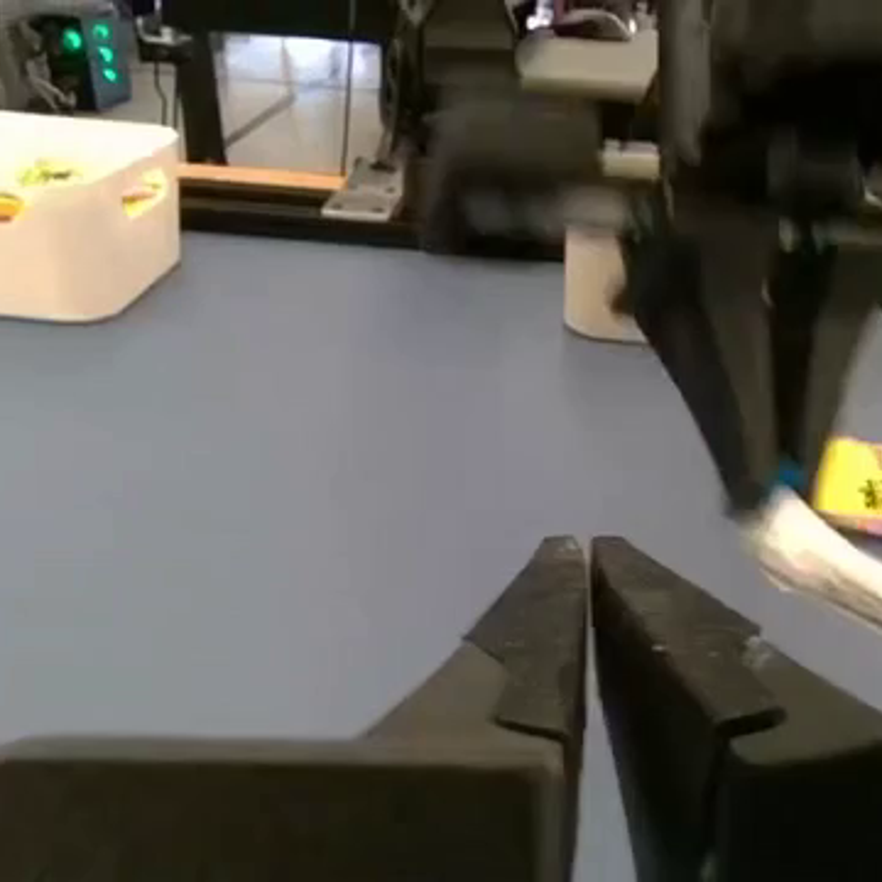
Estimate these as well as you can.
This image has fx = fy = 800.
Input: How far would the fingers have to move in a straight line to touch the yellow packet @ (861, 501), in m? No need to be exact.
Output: 0.26 meters.
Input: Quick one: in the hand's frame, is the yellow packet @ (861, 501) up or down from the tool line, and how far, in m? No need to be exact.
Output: 0.08 meters down.
